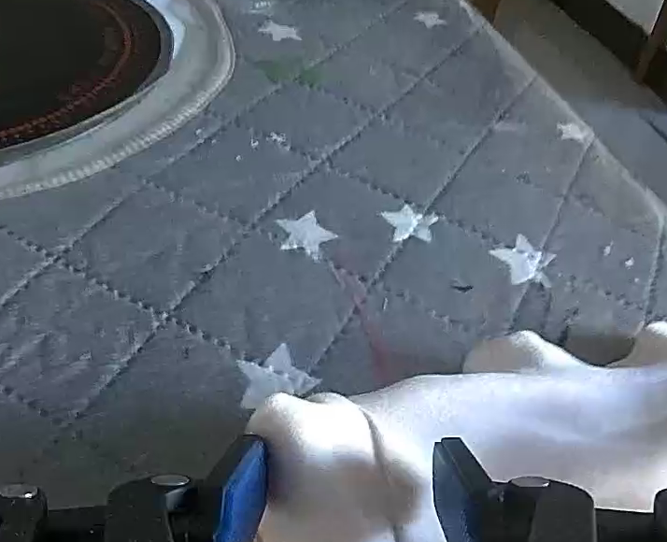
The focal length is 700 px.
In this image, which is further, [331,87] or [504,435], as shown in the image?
[331,87]

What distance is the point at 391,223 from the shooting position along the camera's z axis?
28.7cm

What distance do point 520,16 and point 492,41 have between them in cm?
203.8

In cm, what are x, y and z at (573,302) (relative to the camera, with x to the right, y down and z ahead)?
(9.8, 1.3, 27.3)

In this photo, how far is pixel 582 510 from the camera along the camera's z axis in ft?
0.288

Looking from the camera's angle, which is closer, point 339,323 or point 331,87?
point 339,323

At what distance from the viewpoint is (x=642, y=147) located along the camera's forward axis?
69.40 inches

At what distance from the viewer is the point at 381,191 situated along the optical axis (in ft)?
0.991

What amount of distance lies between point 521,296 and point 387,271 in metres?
0.055

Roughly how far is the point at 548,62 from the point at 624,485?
6.834ft

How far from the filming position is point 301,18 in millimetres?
414

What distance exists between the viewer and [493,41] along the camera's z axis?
0.444 m

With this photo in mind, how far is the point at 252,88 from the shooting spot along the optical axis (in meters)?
0.346

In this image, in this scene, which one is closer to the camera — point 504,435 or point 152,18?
point 504,435

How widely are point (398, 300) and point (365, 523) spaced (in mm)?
123

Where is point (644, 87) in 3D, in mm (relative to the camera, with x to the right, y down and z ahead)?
(1011, -605, 2057)

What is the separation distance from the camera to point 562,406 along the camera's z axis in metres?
0.192
